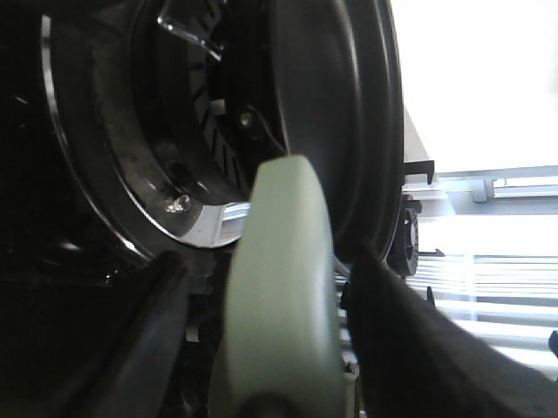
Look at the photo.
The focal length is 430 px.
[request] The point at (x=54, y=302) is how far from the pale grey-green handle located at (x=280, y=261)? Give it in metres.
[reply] 0.102 m
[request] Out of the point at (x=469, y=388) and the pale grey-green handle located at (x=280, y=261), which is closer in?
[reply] the point at (x=469, y=388)
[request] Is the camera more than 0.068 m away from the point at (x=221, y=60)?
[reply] yes
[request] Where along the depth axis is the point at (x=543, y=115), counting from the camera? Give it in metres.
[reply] 0.829 m
